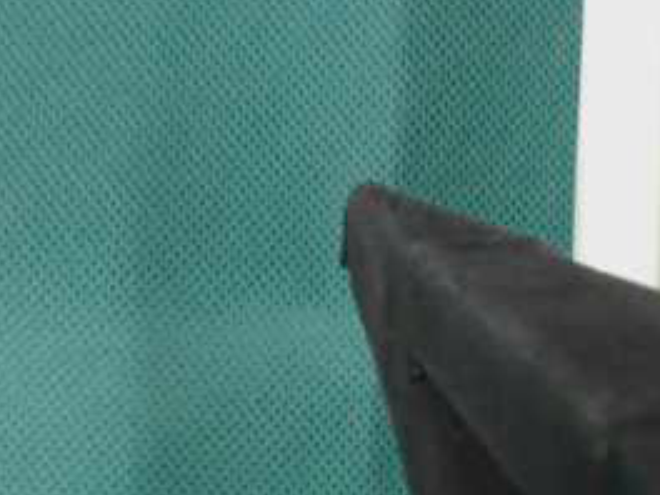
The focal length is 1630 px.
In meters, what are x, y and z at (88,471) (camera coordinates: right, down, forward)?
(-0.034, 0.031, 0.226)

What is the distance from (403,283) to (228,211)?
0.094 metres

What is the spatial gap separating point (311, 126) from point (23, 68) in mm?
43

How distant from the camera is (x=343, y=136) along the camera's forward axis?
238 millimetres

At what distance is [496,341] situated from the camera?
116 millimetres

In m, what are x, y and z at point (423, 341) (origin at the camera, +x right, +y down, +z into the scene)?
(0.008, 0.008, 0.138)

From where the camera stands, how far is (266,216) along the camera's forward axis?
0.770 feet

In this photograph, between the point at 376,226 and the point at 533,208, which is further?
the point at 533,208

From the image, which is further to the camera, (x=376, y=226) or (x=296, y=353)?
(x=296, y=353)

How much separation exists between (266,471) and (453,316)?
11.0 centimetres

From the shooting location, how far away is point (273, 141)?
0.774ft

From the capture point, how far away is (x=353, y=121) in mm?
239

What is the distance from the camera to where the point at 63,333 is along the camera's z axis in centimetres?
22.6

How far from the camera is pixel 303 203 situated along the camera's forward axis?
236 mm

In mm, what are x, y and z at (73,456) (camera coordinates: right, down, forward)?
(-36, 29, 225)

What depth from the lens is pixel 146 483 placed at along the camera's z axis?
22.8 cm

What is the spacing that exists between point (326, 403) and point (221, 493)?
20mm

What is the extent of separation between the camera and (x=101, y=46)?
23.1 centimetres

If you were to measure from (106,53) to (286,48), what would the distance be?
27 millimetres

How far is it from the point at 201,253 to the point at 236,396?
2.1 centimetres

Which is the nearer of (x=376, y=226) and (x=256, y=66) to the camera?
(x=376, y=226)
